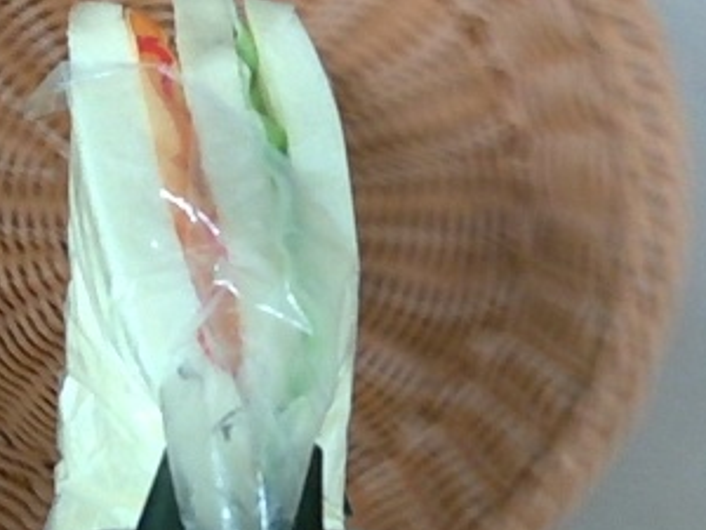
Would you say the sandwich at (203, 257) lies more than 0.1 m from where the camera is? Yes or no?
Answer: Yes
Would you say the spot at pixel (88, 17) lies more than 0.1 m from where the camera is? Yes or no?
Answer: Yes
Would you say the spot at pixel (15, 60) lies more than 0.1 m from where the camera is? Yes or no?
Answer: Yes
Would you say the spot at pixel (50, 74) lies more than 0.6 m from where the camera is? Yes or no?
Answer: No
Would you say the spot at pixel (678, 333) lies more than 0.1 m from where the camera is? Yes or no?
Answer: Yes
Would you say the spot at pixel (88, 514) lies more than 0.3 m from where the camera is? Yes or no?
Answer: No
